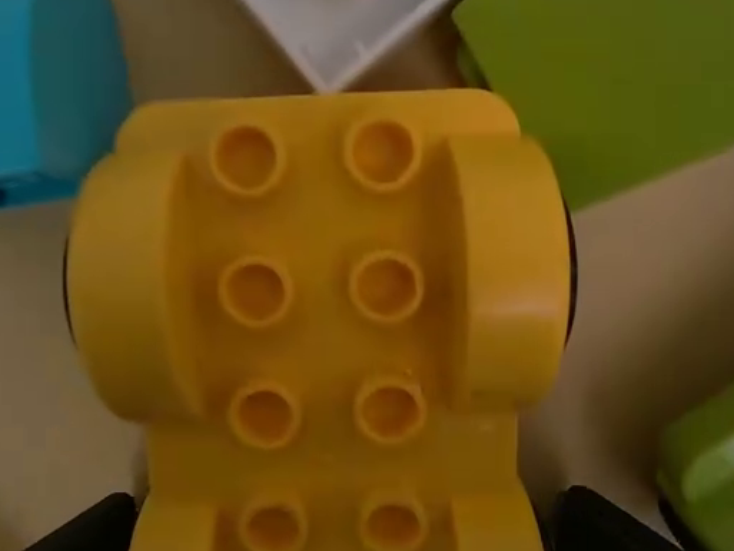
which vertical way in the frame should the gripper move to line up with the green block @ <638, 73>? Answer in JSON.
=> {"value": "up"}
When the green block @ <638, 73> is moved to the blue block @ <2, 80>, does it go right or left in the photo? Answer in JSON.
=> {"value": "left"}
